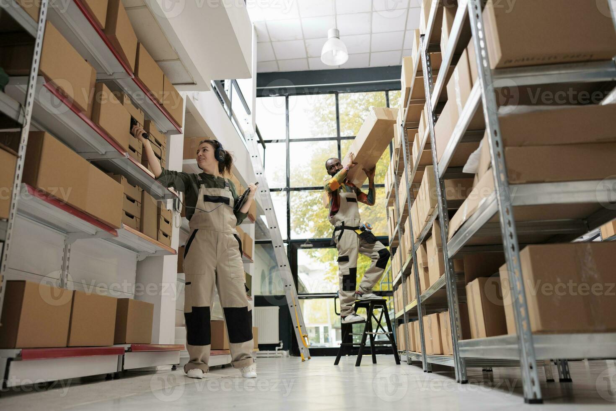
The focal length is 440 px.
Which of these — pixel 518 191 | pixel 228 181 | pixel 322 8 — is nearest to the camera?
pixel 518 191

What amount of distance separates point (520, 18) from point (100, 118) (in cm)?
185

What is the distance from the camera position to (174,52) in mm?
3082

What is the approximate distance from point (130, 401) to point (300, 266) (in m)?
5.91

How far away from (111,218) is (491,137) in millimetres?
1795

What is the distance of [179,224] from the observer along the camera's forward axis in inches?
138

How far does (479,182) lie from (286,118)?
697cm

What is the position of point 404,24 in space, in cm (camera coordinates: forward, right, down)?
(720, 157, -294)

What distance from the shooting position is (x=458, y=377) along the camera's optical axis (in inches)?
75.9

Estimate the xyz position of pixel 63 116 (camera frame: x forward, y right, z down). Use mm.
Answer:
(2023, -1119, -408)

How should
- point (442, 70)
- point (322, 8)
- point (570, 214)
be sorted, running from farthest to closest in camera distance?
point (322, 8), point (442, 70), point (570, 214)

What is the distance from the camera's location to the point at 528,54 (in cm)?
138

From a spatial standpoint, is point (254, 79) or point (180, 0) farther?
point (254, 79)

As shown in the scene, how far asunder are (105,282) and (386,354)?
15.0ft

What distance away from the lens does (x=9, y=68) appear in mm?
1725

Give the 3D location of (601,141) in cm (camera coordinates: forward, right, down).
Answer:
(136, 90, -20)

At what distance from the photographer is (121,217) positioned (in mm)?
2436

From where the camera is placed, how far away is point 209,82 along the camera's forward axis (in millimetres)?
4031

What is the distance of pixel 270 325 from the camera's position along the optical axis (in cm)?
705

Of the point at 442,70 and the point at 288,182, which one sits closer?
the point at 442,70

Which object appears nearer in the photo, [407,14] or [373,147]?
[373,147]

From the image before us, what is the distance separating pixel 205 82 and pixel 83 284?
5.82ft

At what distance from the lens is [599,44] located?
4.49ft
